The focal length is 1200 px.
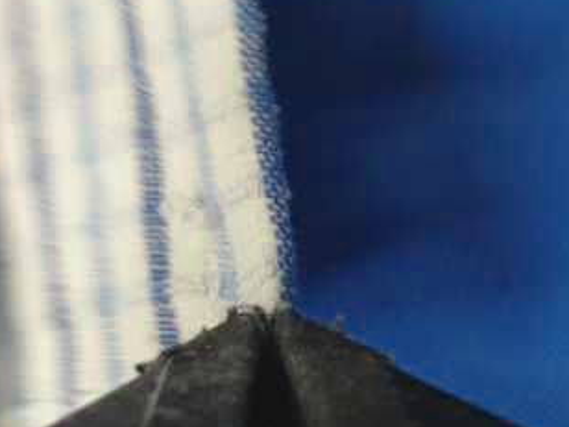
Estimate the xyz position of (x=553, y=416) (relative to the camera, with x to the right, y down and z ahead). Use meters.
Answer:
(0.049, 0.037, 0.221)

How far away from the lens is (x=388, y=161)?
227mm

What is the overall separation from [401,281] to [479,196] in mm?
21

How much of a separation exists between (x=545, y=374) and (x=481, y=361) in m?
0.012

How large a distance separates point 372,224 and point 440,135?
0.068 feet

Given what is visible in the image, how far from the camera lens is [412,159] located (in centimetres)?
22.6

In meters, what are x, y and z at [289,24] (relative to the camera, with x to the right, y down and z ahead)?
(0.001, -0.036, 0.230)

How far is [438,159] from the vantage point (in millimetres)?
226

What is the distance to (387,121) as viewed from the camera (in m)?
0.227

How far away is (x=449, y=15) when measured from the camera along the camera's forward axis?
228 mm

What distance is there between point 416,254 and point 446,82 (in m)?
0.032

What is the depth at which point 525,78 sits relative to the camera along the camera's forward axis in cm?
22.6

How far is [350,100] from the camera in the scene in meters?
0.228

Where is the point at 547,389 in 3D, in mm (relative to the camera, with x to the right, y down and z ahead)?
(48, 32, 221)

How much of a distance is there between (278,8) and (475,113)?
0.138ft

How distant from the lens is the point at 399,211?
0.226 metres

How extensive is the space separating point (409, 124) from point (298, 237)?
0.097 ft

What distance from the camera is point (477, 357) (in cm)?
22.3
